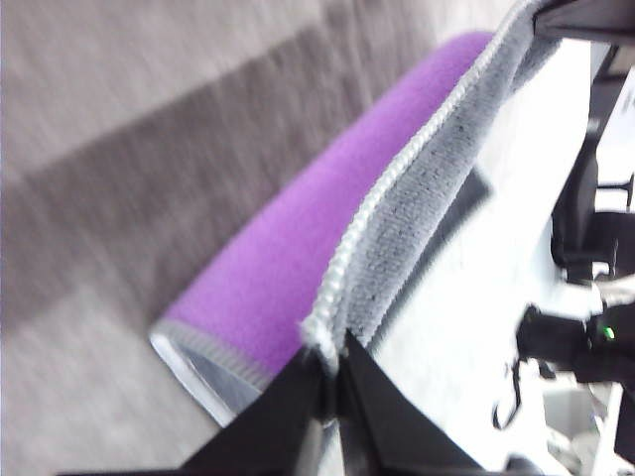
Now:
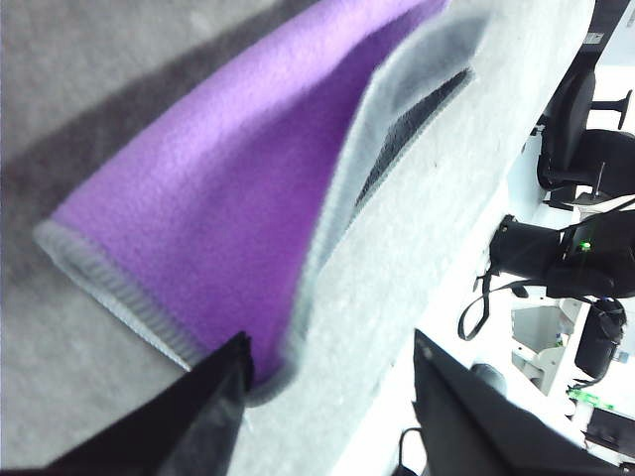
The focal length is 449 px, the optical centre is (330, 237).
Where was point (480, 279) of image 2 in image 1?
[510, 370]
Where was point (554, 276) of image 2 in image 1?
[582, 363]
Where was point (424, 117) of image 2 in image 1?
[450, 227]
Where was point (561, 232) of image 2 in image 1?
[584, 324]
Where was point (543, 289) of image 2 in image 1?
[571, 373]
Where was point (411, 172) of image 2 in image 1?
[441, 274]
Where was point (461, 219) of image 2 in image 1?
[487, 312]
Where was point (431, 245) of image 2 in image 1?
[462, 338]
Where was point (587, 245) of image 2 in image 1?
[611, 331]
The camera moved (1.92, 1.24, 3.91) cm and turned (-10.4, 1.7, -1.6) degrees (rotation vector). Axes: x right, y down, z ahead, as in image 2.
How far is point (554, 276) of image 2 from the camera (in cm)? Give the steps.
Same point in image 1: (582, 363)
Lens distortion: small
With the camera's turn undone = (582, 363) rotated by (10.4, -1.7, 1.6) degrees = (554, 284)
Shift in y = 284 - 276 = 8 px, too small to triangulate
Depth by eye ≈ 48.3 cm
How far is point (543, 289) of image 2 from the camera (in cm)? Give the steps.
Same point in image 1: (571, 373)
Lens distortion: small
With the camera's turn undone = (571, 373) rotated by (10.4, -1.7, 1.6) degrees = (543, 292)
Shift in y = 292 - 289 = 3 px, too small to triangulate
Depth by eye ≈ 49.9 cm
